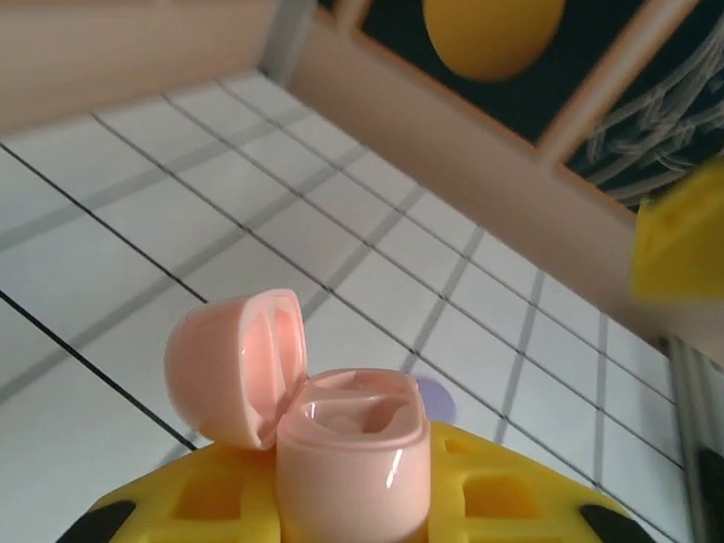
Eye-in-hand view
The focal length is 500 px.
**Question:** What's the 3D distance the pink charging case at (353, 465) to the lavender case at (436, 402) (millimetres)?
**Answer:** 365 millimetres.

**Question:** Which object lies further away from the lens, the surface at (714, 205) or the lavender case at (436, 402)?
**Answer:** The lavender case at (436, 402).

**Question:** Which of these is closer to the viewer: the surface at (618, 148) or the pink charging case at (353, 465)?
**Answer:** The pink charging case at (353, 465).

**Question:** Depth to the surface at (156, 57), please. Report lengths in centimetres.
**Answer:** 56.7 centimetres.

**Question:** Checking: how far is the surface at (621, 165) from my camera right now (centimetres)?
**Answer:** 66.0 centimetres.

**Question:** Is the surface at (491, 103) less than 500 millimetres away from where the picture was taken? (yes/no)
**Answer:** No.

